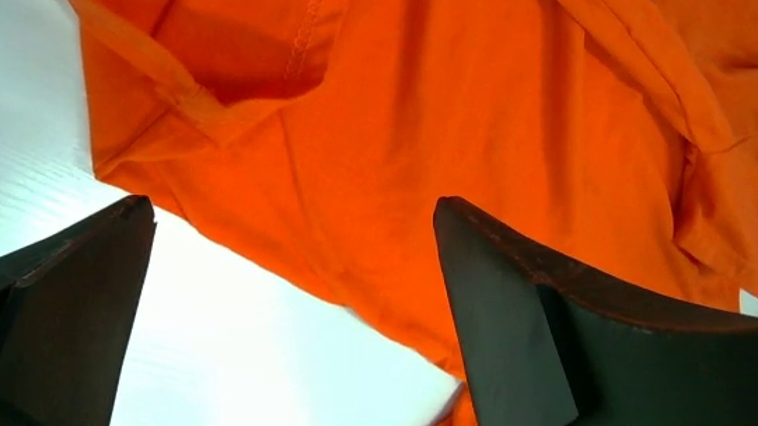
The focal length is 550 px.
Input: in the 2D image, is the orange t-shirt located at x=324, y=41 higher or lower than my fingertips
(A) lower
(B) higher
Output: (B)
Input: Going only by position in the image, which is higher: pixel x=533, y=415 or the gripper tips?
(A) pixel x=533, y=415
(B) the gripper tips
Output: (B)
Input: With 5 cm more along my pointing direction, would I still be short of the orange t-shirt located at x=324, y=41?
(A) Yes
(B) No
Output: (A)
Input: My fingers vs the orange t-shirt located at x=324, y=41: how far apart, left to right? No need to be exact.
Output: Right 1 cm.
